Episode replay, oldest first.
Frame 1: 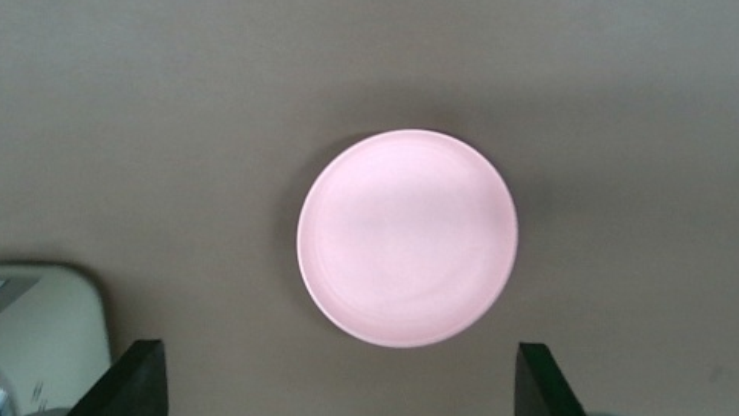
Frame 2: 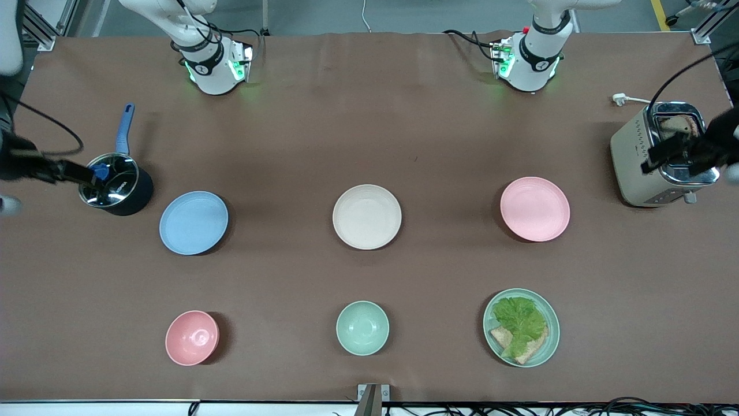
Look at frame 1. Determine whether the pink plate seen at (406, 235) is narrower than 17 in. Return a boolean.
True
